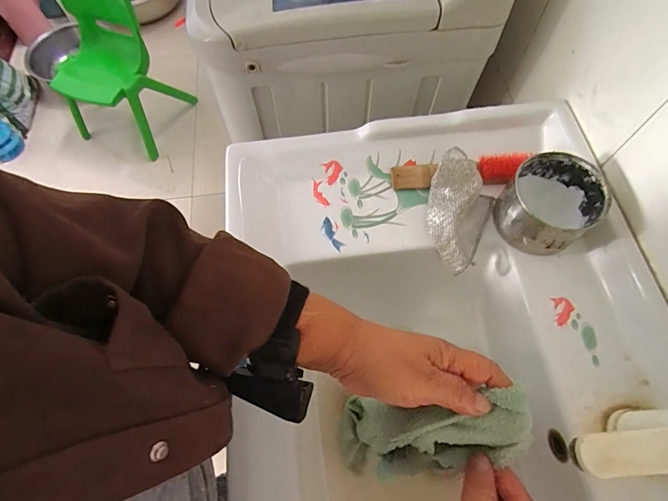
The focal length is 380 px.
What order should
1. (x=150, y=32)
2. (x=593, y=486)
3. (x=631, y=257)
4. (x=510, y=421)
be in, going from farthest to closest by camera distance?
(x=150, y=32), (x=631, y=257), (x=593, y=486), (x=510, y=421)

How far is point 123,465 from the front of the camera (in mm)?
191

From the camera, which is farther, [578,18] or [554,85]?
[554,85]

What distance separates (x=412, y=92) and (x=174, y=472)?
57.6 cm

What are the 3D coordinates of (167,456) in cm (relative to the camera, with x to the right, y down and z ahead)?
(-9.2, 11.4, 20.9)

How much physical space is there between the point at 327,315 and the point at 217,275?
8.7 cm

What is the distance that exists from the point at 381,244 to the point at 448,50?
0.958 feet

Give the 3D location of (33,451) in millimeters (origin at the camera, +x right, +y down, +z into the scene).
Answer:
(-127, 85, 160)

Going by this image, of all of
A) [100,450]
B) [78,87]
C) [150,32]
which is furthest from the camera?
[150,32]

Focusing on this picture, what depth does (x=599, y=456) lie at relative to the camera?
0.274m

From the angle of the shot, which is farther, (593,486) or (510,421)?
(593,486)

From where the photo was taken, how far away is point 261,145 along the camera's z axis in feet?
1.747

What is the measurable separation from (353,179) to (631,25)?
0.346 metres

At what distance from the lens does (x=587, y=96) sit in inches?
19.02

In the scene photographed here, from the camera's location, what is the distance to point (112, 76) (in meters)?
1.416

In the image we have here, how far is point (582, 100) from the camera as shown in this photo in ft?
1.614

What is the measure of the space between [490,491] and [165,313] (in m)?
0.263

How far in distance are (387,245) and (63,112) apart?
1.881 metres

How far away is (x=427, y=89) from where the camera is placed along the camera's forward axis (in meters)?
0.592

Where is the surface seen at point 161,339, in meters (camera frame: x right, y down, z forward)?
(-0.107, 0.055, 0.234)

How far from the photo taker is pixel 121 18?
145.5cm

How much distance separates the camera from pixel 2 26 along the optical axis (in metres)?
1.751

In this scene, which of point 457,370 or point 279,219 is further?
point 279,219
